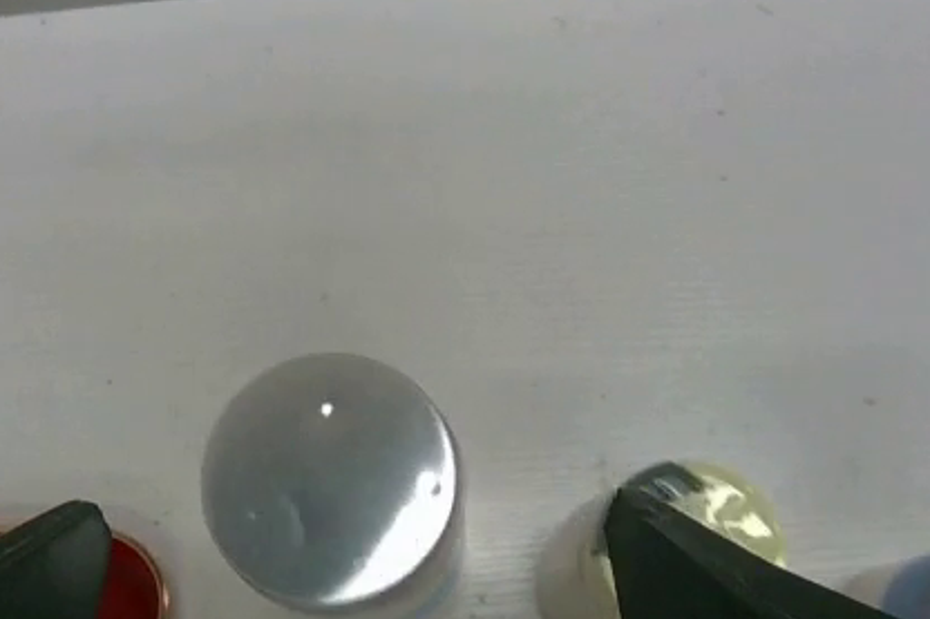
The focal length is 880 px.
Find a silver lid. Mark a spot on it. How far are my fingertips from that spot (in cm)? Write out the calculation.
Where the fingertips would meet: at (354, 517), depth ≈ 14.9 cm
Silver lid: at (331, 463), depth ≈ 19.3 cm
Forward = object depth − fingertip depth = 19.3 − 14.9 = 4.4 cm
Right of the fingertips ≈ -0.6 cm
Down from the fingertips ≈ -0.6 cm
Straight-line distance = √(forward² + right² + down²) = √(4.4² + (-0.6)² + (-0.6)²) = 4.5 cm
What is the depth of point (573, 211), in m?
0.369
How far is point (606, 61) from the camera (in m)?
0.389
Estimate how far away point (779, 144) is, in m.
0.369
